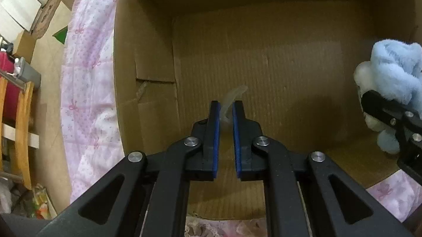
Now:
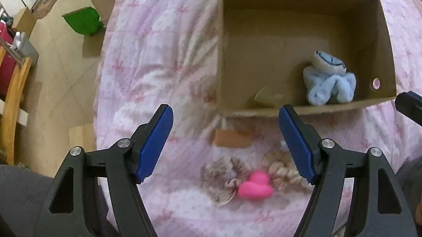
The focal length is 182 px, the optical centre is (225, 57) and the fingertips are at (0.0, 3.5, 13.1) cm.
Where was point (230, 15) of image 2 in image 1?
[185, 23]
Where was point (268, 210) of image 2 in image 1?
out of view
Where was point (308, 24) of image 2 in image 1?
[306, 20]
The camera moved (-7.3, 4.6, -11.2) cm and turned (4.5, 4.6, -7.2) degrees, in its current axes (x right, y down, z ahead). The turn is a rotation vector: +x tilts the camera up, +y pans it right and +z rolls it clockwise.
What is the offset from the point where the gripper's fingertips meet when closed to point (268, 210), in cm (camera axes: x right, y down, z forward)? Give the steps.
In image 1: out of view, so can't triangulate
Estimated depth ≈ 17.6 cm
Right of the camera ≈ 5.9 cm
Down from the camera ≈ 20.8 cm
From the fingertips = (right, down, depth) - fingertips = (5.9, 20.8, 17.6) - (0.0, 3.5, 13.1) = (5.9, 17.3, 4.5) cm
If I closed now, would that point be between the fingertips? no
